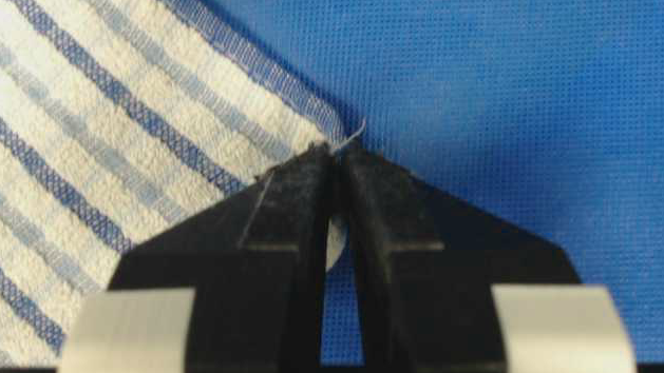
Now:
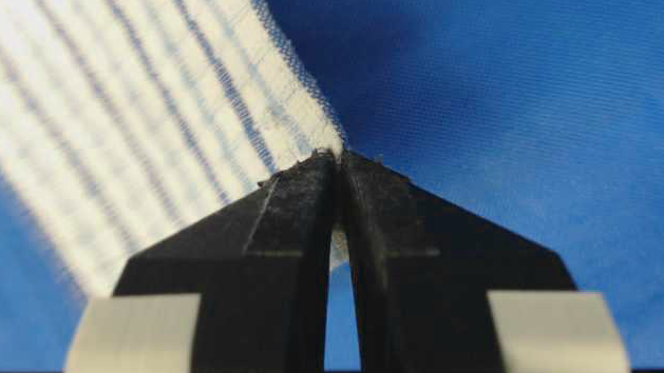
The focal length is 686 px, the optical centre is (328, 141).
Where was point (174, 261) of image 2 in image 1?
on the gripper
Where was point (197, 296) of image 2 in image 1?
on the gripper
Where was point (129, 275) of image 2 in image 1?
on the gripper
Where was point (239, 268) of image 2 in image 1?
on the gripper
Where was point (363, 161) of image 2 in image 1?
on the gripper
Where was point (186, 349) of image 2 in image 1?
on the gripper
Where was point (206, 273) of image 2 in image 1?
on the gripper
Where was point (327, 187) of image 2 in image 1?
on the gripper
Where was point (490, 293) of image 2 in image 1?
on the gripper
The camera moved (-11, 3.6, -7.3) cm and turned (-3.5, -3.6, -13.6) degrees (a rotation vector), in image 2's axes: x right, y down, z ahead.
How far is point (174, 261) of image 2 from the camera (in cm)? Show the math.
In image 1: it moves with the camera, so can't triangulate
Estimated depth: about 8.4 cm
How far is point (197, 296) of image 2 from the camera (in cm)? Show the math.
In image 1: it moves with the camera, so can't triangulate
Estimated depth: about 7.8 cm
